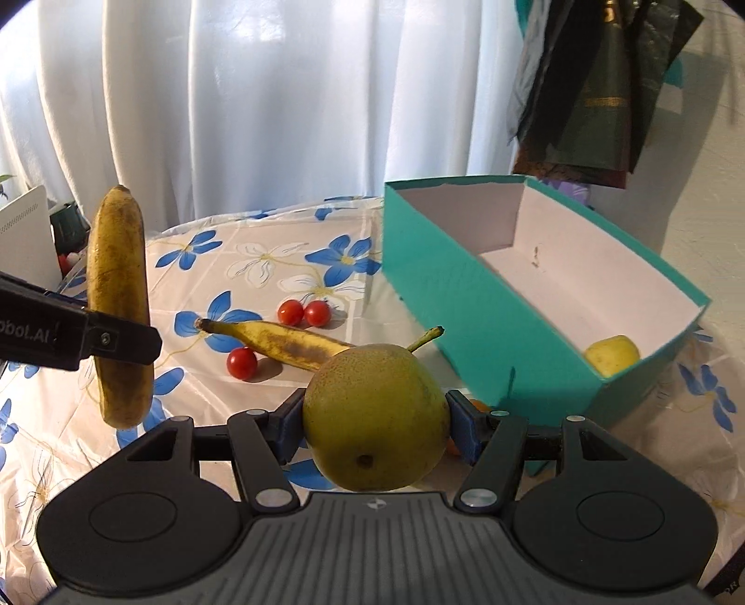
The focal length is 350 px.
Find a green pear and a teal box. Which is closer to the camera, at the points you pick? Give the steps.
Green pear: at (377, 413), depth ~ 10.3 cm
Teal box: at (470, 298), depth ~ 24.4 cm
Comparison: 10.3 < 24.4
Closer: green pear
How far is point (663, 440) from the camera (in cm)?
21.8
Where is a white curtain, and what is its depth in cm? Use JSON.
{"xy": [279, 93], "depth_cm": 46.7}
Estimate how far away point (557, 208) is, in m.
0.372
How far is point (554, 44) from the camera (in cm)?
25.0
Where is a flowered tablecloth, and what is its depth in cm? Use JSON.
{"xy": [261, 260], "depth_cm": 43.4}
